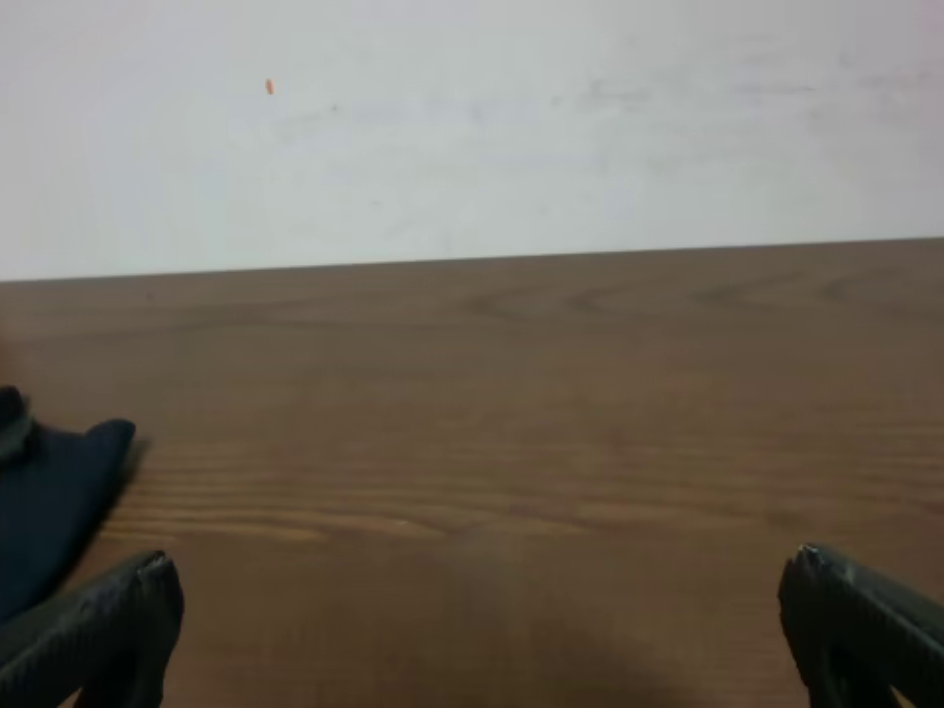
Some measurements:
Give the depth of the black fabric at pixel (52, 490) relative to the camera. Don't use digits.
Thirty-three centimetres.
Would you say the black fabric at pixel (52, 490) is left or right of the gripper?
Left.
